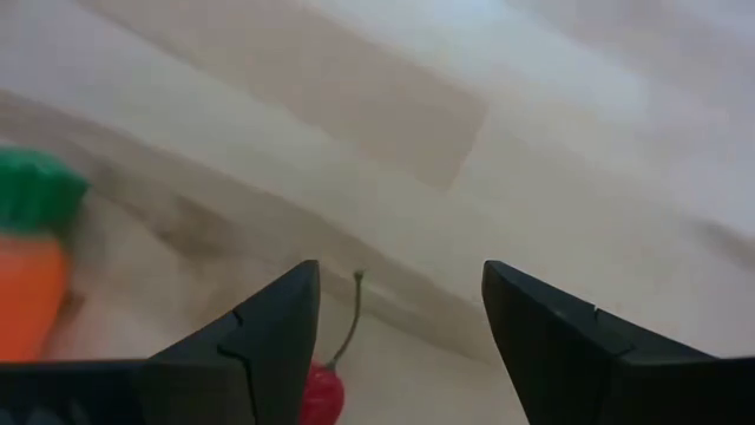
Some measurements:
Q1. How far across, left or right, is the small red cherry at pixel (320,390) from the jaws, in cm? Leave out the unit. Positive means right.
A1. -2.9

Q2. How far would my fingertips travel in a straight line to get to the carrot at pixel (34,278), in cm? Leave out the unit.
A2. 10.9

